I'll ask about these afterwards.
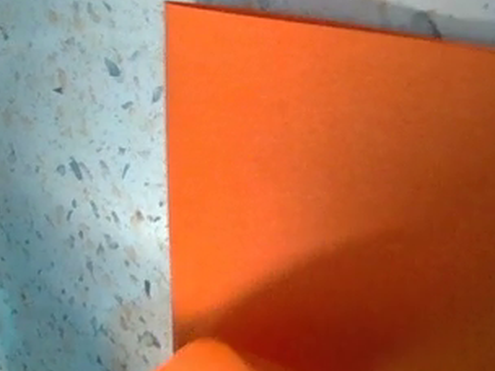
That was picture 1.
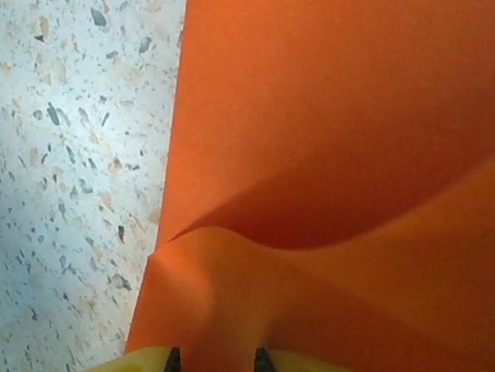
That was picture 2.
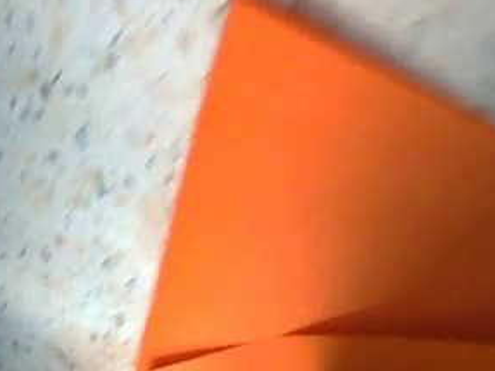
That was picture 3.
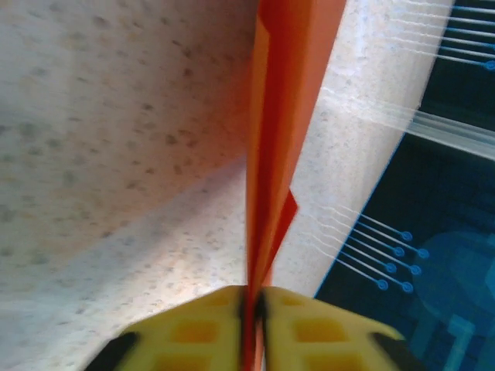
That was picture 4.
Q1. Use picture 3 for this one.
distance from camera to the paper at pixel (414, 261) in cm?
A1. approx. 7.6 centimetres

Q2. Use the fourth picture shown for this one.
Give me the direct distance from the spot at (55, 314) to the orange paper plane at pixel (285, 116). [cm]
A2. approx. 8.9 centimetres

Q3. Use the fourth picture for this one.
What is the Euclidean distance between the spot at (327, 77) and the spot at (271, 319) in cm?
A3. approx. 15.1 centimetres

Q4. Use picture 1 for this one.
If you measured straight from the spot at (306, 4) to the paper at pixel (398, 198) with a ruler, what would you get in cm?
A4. approx. 2.9 centimetres

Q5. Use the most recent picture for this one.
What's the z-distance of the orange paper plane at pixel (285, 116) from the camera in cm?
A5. approx. 9.1 centimetres

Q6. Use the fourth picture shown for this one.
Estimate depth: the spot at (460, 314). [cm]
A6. approx. 53.0 centimetres

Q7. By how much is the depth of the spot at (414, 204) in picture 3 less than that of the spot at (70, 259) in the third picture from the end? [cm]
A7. 4.9 centimetres

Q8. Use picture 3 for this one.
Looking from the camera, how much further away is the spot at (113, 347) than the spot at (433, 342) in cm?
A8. approx. 5.1 centimetres

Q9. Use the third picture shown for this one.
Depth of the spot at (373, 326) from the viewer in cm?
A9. approx. 8.2 centimetres

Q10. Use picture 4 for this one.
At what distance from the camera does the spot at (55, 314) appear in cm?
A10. approx. 8.7 centimetres

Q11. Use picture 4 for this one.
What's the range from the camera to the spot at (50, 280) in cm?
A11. approx. 8.1 centimetres

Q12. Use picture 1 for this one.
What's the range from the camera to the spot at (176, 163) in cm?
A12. approx. 10.5 centimetres

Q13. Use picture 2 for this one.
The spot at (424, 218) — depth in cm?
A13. approx. 6.7 centimetres

